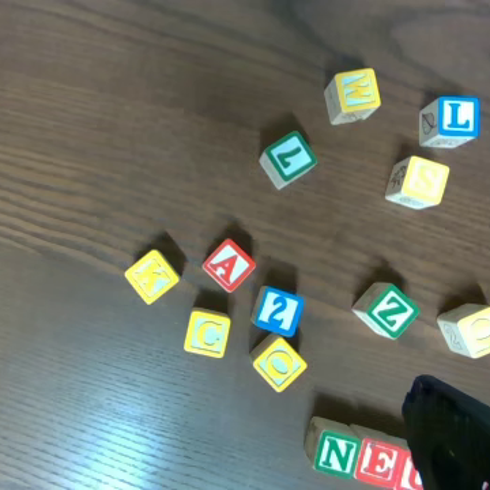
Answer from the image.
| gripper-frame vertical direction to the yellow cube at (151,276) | down |
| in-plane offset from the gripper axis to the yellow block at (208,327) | 1.6cm right, 12.4cm down |
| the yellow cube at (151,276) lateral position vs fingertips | 2.6cm left |
